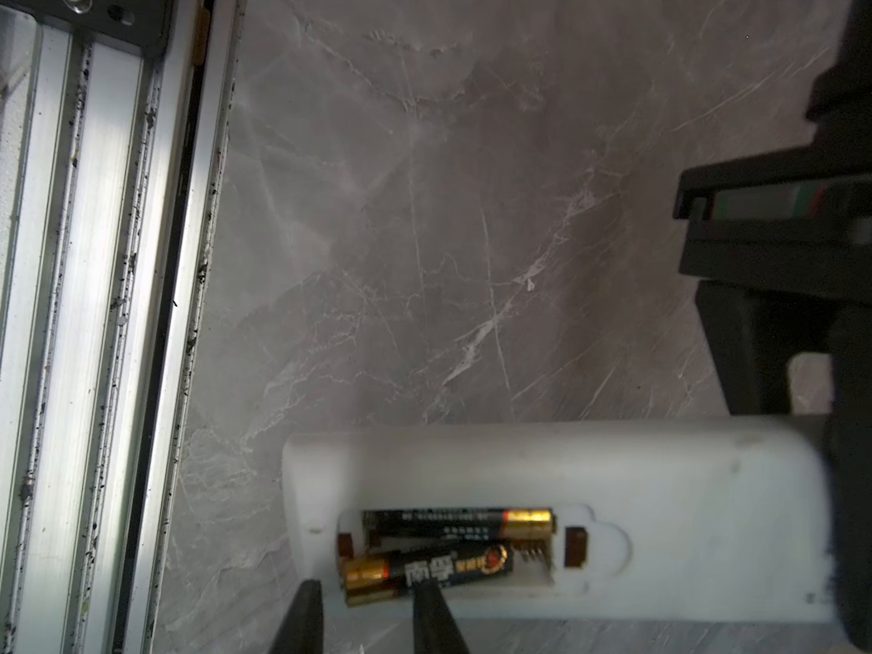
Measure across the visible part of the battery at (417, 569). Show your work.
True span ≈ 4.2 cm
Opposite edges: (344, 584), (512, 550)
Span in the image = sqrt((512 - 344)^2 + (584 - 550)^2) = 171 px
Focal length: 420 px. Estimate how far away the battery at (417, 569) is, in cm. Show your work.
Depth = focal length * true span / span in the image = 420 * 4.2 / 171 = 10.3 cm
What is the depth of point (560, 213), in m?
0.281
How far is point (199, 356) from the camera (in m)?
0.222
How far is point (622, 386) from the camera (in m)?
0.310
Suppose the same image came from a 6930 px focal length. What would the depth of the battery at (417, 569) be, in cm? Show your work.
Depth = focal length * true span / span in the image = 6930 * 4.2 / 171 = 170.2 cm
